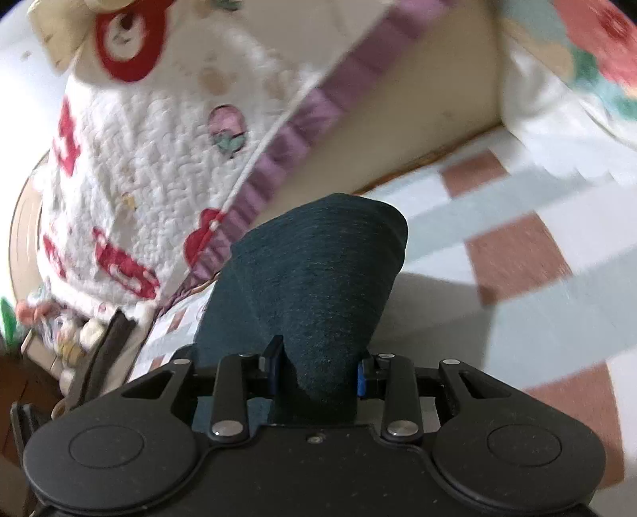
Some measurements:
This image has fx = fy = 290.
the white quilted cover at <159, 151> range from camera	0.409 m
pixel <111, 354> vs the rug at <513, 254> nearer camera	the rug at <513, 254>
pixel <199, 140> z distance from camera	0.386 m
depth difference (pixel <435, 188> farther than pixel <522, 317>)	0.145 m
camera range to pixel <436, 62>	0.249 m
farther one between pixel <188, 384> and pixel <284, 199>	pixel <284, 199>
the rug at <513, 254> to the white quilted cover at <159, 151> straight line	0.496 m
